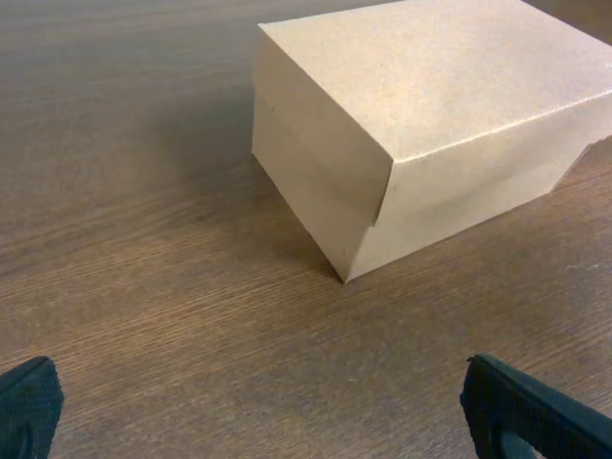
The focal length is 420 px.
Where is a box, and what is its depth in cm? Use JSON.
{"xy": [437, 102], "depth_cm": 20.6}
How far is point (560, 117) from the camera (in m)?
0.213
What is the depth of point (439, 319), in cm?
24.5
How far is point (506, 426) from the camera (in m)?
0.080
